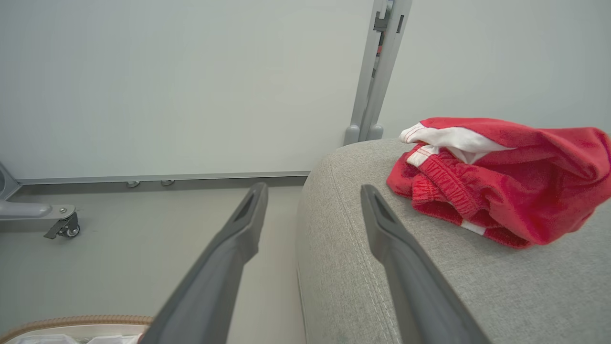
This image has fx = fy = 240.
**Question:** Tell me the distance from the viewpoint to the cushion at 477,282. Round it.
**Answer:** 19 cm

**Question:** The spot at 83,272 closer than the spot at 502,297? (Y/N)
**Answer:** N

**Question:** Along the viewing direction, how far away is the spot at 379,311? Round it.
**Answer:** 19 cm

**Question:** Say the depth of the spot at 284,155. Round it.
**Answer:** 68 cm

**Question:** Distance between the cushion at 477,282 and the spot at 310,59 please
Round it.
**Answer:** 50 cm

